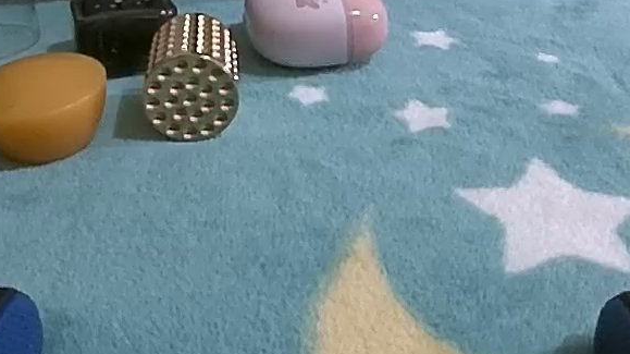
Pulling a string tight with the studded gold cylinder at column 193, row 76 as the anchor and the amber half-dome as the far end, which way does it stretch in the image, left or right?
=> left
Suppose the black box at column 124, row 16 moved straight down the image without any sideways drift. Would it end up in the left half of the frame?
=> yes
A box must be placed so both the studded gold cylinder at column 193, row 76 and the amber half-dome are to its left in the image. Which one should it sit just beside, the amber half-dome or the studded gold cylinder at column 193, row 76?
=> the studded gold cylinder
After spinning the image a half circle, would the black box at column 124, row 16 lie left or right of centre?
=> right
